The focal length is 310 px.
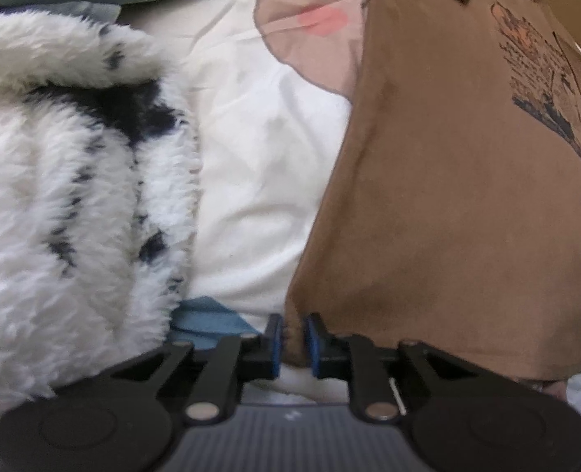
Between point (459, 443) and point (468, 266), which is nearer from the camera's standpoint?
point (459, 443)

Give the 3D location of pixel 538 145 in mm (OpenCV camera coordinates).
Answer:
(233, -89, 210)

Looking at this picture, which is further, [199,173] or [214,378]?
[199,173]

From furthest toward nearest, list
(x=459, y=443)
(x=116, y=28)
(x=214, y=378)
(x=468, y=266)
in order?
(x=468, y=266), (x=116, y=28), (x=214, y=378), (x=459, y=443)

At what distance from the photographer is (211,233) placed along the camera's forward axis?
14.6 centimetres

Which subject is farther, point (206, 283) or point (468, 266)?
point (468, 266)

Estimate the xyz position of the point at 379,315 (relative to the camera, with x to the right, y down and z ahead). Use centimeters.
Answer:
(5.0, 4.4, 16.2)

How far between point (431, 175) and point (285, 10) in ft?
0.491

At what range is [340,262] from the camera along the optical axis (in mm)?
159

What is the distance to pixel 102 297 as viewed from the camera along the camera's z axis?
0.288 ft

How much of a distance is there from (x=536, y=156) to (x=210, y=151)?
0.897ft

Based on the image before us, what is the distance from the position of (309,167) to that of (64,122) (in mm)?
118

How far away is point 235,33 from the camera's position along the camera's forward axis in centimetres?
16.0

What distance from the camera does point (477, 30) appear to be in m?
0.216

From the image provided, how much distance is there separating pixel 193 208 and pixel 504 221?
0.688 ft

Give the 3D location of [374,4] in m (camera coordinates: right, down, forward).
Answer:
(0.064, -0.181, 0.182)

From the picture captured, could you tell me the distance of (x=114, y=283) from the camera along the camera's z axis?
0.096 meters

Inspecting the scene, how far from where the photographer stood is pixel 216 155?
14.8 centimetres

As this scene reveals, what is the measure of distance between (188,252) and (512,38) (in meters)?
0.404

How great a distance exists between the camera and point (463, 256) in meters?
0.177

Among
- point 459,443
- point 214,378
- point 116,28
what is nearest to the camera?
point 459,443

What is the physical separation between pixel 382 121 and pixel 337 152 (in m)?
0.040

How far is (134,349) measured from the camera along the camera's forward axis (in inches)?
3.88
